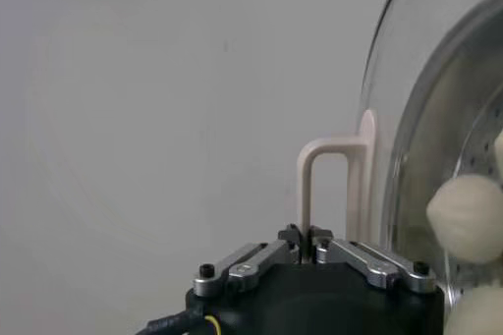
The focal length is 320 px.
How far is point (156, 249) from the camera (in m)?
0.596
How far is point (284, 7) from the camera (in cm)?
52.9
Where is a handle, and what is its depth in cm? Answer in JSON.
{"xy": [323, 166], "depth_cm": 55.8}
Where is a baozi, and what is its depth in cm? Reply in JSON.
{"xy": [472, 217], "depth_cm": 26.2}
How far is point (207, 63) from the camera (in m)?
0.549
